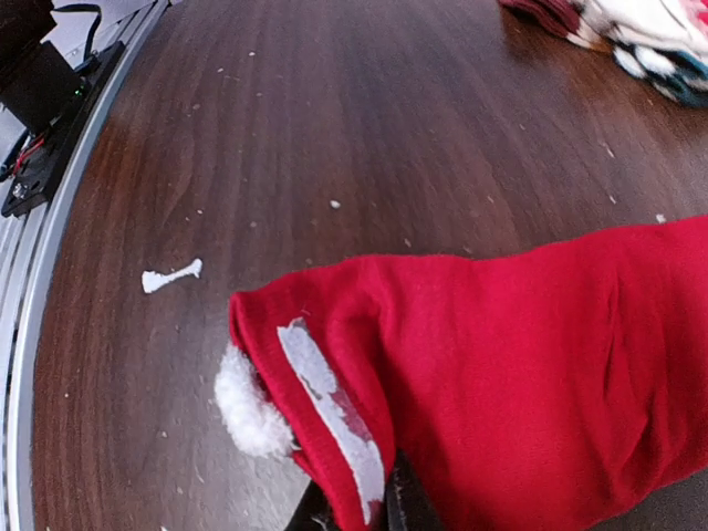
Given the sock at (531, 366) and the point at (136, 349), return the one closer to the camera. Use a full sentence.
Of the sock at (531, 366) and the point at (136, 349), the one in front from the camera's view is the sock at (531, 366).
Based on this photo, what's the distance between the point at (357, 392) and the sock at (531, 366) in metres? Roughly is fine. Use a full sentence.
Taking depth into account, the point at (357, 392) and the sock at (531, 366) are 0.05 m apart.
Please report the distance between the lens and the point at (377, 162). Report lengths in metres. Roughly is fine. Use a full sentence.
The distance from the camera to the point at (377, 162) comes out to 0.14 m.
